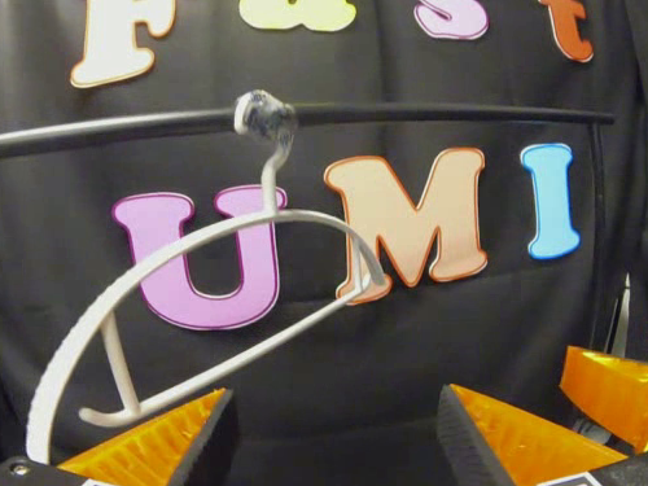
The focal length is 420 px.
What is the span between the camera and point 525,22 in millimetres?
815

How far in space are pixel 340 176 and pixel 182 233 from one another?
30.5 centimetres

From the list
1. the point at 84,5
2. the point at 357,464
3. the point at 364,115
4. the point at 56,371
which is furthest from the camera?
the point at 357,464

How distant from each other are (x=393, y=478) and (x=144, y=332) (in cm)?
63.2

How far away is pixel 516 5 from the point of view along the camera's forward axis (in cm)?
80.7

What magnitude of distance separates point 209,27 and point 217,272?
20.61 inches

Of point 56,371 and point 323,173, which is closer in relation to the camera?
point 56,371

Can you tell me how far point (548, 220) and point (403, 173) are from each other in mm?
355

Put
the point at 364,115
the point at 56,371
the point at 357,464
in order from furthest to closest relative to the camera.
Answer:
the point at 357,464
the point at 364,115
the point at 56,371

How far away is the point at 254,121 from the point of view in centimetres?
25.0

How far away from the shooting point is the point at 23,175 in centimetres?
61.6

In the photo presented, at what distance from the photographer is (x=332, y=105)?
28.7 cm

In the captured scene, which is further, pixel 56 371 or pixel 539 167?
pixel 539 167

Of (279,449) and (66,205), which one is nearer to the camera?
(66,205)

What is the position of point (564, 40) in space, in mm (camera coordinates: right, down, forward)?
(618, -578, 812)

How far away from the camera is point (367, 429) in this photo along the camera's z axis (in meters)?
0.78

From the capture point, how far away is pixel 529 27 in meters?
0.82

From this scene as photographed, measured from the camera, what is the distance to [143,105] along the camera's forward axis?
2.152ft

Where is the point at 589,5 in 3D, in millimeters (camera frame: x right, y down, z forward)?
(783, -778, 842)

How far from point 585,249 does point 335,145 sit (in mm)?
658

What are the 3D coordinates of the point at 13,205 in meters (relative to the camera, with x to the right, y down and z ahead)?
(-0.583, -0.067, 0.617)

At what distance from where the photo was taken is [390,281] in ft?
2.57

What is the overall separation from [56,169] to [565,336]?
1144 mm
